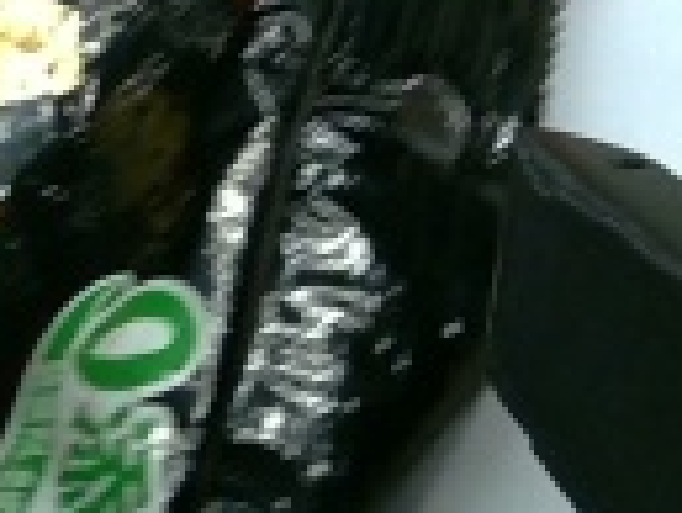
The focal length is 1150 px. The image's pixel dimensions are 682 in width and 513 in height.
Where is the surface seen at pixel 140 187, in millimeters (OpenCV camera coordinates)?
(-22, -7, 123)

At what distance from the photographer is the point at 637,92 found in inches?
6.22

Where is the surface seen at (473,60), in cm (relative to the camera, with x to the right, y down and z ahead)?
(1.4, -2.2, 13.5)

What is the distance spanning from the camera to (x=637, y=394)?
8.2 cm

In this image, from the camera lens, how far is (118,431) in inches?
4.40

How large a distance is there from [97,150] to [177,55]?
14 millimetres

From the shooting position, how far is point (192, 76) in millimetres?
126

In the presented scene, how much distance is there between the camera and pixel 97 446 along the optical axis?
11.2 cm

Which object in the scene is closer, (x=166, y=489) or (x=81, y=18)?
(x=166, y=489)

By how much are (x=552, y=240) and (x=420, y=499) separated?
0.156 ft

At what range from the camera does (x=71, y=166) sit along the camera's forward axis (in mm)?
126

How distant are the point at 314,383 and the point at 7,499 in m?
0.03

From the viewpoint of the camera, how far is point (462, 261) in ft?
0.37

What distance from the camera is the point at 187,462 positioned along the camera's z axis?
0.362ft

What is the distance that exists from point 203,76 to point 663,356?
0.208ft

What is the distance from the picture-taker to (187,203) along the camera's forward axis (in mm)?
119

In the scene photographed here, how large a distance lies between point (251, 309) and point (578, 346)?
0.04m

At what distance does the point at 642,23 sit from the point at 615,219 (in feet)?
0.28

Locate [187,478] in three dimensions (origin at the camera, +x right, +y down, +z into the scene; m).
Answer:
(-0.015, 0.021, 0.110)
